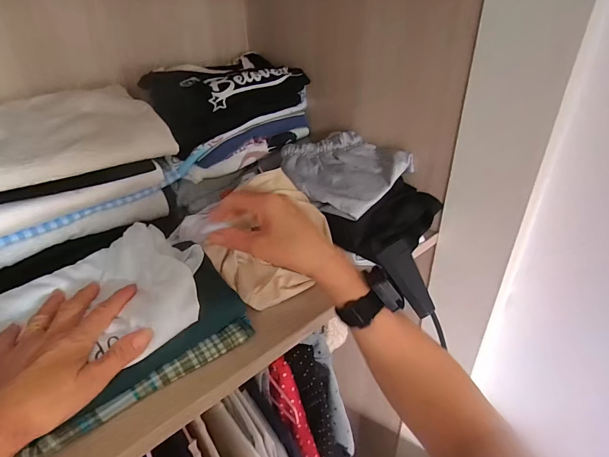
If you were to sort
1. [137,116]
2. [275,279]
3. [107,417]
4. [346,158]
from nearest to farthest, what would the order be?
[107,417]
[275,279]
[137,116]
[346,158]

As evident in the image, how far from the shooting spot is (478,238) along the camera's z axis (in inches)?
19.69

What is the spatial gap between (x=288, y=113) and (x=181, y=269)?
38.8cm

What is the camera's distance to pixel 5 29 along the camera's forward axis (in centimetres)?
49.7

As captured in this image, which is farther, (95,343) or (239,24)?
(239,24)

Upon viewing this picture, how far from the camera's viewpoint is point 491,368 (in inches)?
28.47

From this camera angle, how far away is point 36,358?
275mm

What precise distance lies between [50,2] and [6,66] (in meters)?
0.12

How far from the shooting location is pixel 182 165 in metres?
0.54

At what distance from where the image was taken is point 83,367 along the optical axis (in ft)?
0.91

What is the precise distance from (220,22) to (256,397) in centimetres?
70.3

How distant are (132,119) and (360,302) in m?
0.40

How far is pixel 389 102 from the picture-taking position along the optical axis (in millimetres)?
543

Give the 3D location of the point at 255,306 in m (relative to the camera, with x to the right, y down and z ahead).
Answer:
(-0.058, 0.093, 0.408)

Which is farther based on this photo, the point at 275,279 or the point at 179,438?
the point at 179,438

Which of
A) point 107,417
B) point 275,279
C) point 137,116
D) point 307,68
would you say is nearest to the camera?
point 107,417

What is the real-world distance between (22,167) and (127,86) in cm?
31.0

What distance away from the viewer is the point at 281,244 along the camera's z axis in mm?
330

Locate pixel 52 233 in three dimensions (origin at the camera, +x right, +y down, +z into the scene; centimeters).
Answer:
(-32.1, 0.6, 43.7)

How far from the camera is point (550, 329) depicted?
1.906ft

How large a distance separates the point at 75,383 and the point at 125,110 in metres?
0.38

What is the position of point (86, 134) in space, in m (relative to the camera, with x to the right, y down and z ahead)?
(-0.284, -0.122, 0.447)

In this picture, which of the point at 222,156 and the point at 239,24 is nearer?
the point at 222,156
